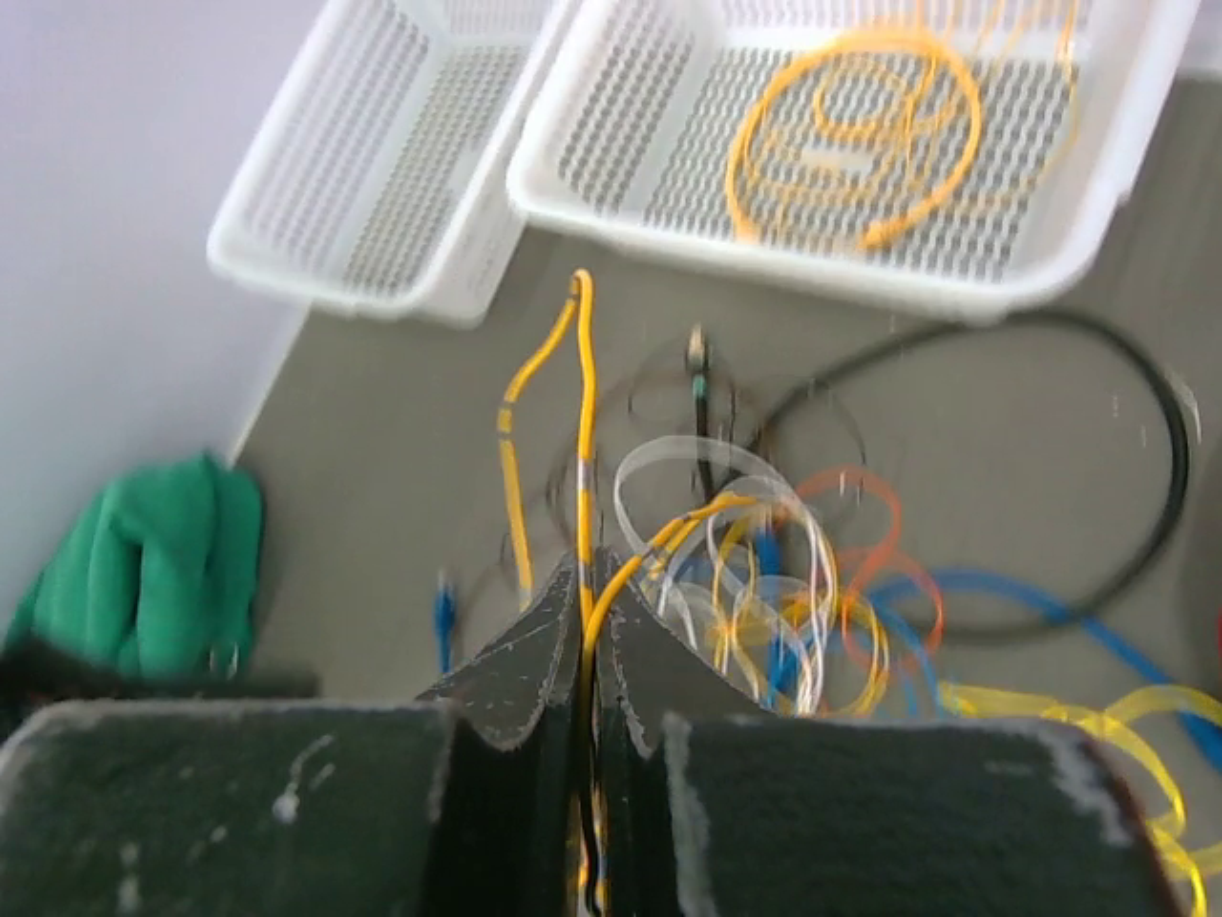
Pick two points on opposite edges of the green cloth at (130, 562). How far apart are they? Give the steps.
True size ≈ 15.9 cm
Endpoints: (53, 556), (257, 573)
Size in pixels = √((257 − 53)² + (573 − 556)²) = 205 px
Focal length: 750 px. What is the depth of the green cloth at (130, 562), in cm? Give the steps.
Depth = focal length × true size / size in pixels = 750 × 15.9 / 205 = 58.2 cm
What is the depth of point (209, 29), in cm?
62.7
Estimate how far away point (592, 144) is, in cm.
53.2
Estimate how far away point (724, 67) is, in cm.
57.5
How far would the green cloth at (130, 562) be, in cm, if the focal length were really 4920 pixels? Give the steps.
Depth = focal length × true size / size in pixels = 4920 × 15.9 / 205 = 381.6 cm
